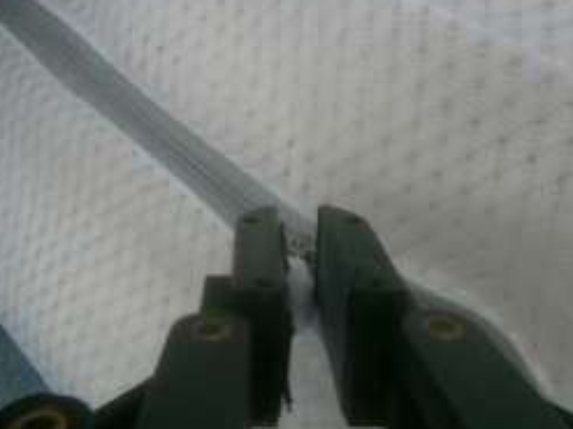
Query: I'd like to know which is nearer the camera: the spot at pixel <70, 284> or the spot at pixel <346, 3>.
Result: The spot at pixel <346, 3>.
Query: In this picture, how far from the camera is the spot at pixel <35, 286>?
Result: 16.8cm.
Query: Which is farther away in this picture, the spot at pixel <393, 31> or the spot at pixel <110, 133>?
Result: The spot at pixel <110, 133>.
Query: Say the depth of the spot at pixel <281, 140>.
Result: 14.6cm.
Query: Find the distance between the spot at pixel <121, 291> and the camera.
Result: 15.9cm.
